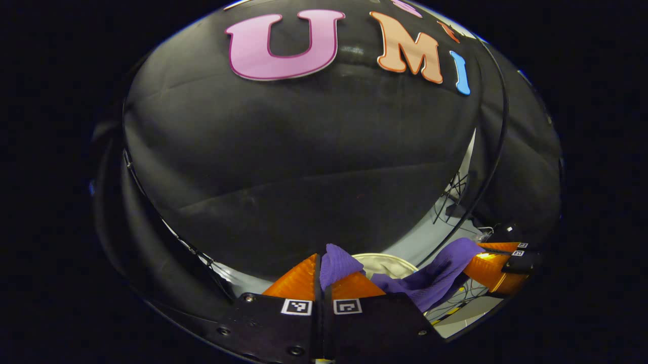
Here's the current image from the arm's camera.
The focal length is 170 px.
- Which one's further back, the point at [237, 183] or the point at [203, 139]?
- The point at [237, 183]
- Which would the camera see as farther away: the point at [206, 94] or the point at [431, 234]?
- The point at [431, 234]
- So how far away from us is the point at [251, 117] in this picture?
- ~302 mm
- Camera-to-point at [339, 116] range?
- ~362 mm
- How much is the distance from the point at [339, 80] to the point at [206, 94]?
- ~312 mm
- Please report the distance between the lens and the point at [339, 80].
- ~307 mm
